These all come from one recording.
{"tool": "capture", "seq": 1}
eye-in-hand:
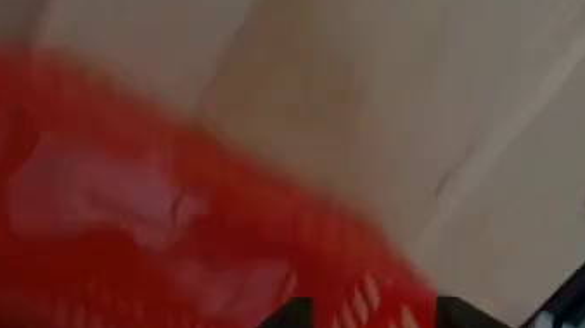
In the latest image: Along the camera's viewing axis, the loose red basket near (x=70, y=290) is 8.1 inches out.
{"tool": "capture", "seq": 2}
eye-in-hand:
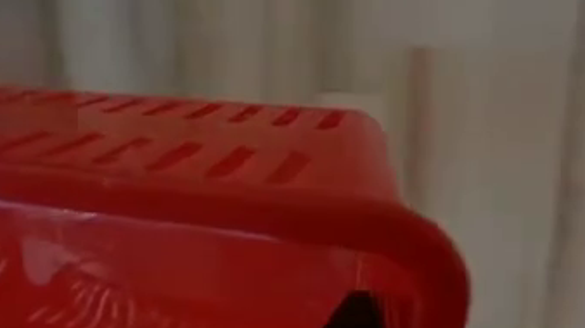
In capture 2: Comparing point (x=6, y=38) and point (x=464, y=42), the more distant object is point (x=6, y=38).
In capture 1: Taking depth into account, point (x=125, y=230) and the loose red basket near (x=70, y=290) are 1.3 inches apart.
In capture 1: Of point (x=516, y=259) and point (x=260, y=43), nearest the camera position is point (x=260, y=43).
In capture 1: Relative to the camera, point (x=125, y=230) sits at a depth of 7.7 inches.
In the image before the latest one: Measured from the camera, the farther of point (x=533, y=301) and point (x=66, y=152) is point (x=533, y=301).
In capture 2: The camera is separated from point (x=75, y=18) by 15.2 inches.
